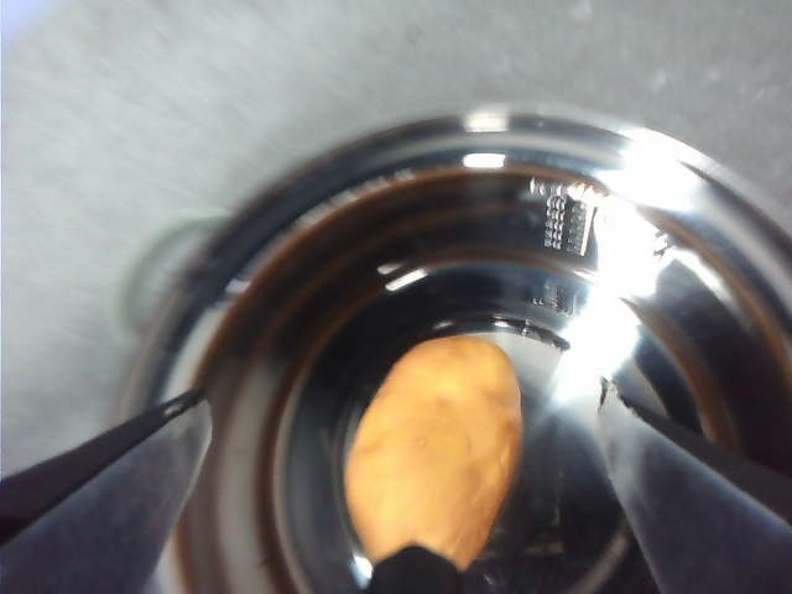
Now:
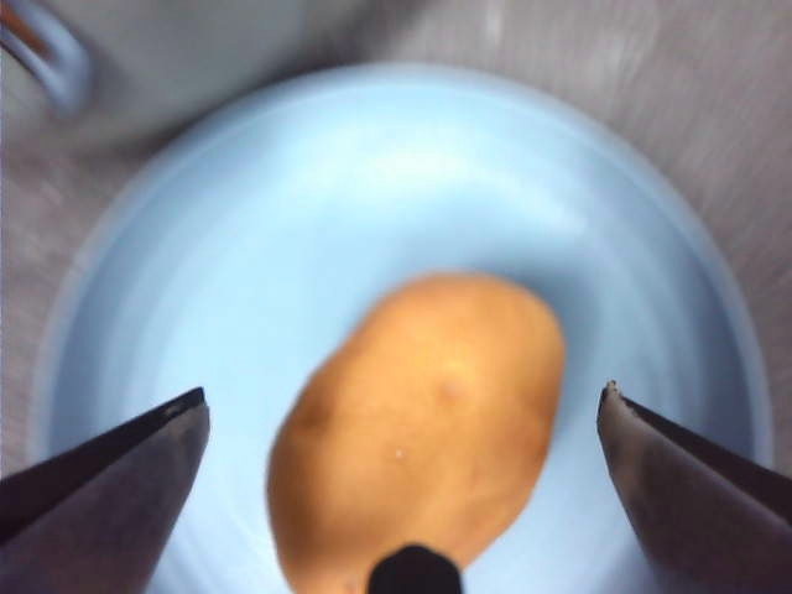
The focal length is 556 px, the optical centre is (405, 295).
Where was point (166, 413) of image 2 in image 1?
on the gripper
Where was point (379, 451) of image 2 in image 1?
moved
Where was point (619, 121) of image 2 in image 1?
out of view
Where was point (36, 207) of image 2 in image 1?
out of view
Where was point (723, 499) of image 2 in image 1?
on the gripper
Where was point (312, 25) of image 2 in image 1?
out of view
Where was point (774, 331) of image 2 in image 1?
out of view
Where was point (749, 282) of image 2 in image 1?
out of view
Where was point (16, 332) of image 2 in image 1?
out of view
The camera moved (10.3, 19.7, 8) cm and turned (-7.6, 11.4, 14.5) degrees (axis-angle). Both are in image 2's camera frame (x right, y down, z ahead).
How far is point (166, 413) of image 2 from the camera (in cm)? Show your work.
Same point in image 1: it moves with the camera, so can't triangulate
Estimated depth ≈ 11.2 cm
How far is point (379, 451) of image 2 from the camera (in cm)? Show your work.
Same point in image 1: it moved, so can't triangulate
Estimated depth ≈ 11.7 cm
